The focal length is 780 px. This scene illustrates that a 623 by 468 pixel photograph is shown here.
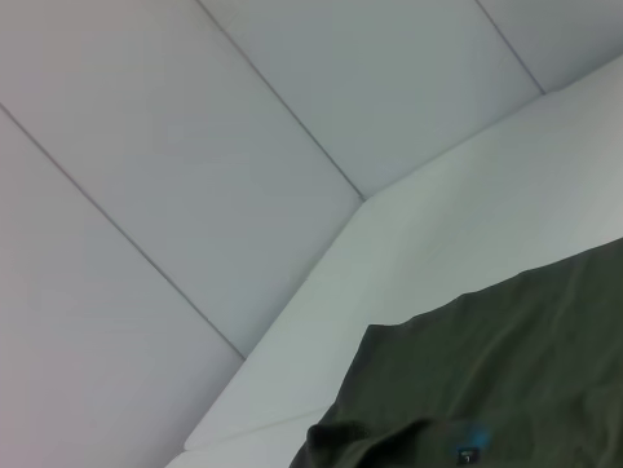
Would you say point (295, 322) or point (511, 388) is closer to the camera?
point (511, 388)

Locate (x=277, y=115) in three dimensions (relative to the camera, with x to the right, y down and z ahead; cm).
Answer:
(-5.9, -20.6, 137.4)

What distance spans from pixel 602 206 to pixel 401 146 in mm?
654

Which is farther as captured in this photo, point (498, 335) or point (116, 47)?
point (116, 47)

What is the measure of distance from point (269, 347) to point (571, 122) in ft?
1.731

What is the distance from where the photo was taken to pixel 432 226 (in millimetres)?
1069

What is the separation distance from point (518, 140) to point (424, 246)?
231 mm

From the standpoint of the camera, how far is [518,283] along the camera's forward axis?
72.1 centimetres

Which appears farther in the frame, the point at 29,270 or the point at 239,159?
the point at 239,159

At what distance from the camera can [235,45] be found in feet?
4.528

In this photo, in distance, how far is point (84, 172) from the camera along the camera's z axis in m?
1.147

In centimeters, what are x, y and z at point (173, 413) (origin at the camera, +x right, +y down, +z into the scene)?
(-19.9, 26.0, 113.6)

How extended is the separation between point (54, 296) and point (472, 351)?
0.639 m

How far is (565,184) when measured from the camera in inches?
33.69

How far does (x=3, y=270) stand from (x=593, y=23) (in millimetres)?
883

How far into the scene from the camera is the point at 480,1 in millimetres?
1182

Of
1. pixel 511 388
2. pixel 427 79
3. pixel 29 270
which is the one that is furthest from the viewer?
pixel 427 79

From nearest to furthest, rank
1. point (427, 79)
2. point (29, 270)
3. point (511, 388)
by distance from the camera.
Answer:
point (511, 388)
point (29, 270)
point (427, 79)

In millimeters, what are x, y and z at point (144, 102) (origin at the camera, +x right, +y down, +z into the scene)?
(-258, -203, 1234)

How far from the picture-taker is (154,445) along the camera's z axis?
1107mm

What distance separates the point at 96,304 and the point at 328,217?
17.74 inches

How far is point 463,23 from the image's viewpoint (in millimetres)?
1211

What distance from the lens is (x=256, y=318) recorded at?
125.3 centimetres
